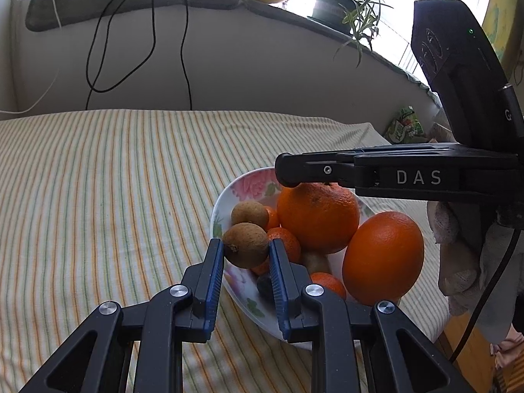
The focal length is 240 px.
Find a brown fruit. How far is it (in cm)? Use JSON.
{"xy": [246, 241], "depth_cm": 11.7}
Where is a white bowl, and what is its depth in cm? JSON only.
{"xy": [258, 185], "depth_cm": 21.7}
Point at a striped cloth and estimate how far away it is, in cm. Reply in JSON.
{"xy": [66, 213], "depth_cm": 16.1}
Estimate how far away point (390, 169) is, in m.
0.080
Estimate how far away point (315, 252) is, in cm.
16.9
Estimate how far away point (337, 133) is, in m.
0.417
